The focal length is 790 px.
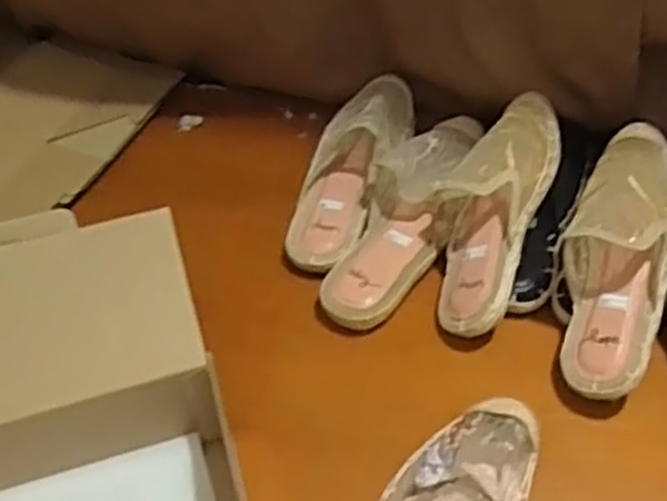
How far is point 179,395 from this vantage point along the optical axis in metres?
0.569

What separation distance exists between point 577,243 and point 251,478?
1.093 ft

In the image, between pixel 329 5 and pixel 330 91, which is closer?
pixel 329 5

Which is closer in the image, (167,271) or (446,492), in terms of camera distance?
(446,492)

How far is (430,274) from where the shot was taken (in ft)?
2.393

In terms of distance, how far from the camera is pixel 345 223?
0.745 m

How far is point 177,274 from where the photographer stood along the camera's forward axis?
59.7cm

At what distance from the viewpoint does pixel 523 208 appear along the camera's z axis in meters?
0.672

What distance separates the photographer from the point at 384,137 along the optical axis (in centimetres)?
79.3

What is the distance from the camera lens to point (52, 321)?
58.0 cm

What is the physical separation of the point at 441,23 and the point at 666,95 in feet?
0.740

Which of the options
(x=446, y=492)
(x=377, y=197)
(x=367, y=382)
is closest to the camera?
(x=446, y=492)

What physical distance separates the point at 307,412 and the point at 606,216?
28.9 cm

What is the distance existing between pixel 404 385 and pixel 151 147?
1.355 feet

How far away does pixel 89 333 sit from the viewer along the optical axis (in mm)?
574

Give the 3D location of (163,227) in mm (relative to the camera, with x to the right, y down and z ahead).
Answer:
(-131, -18, 619)

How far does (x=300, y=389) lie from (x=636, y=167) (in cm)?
33.7

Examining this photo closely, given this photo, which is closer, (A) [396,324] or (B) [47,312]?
(B) [47,312]

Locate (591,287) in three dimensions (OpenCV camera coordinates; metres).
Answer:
(0.214, 0.031, 0.648)

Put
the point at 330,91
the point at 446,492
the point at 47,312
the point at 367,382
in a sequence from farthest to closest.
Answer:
the point at 330,91
the point at 367,382
the point at 47,312
the point at 446,492

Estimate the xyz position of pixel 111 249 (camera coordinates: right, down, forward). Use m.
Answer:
(-0.169, 0.000, 0.610)

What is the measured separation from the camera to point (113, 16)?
942 millimetres

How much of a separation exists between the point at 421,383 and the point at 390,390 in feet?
0.087
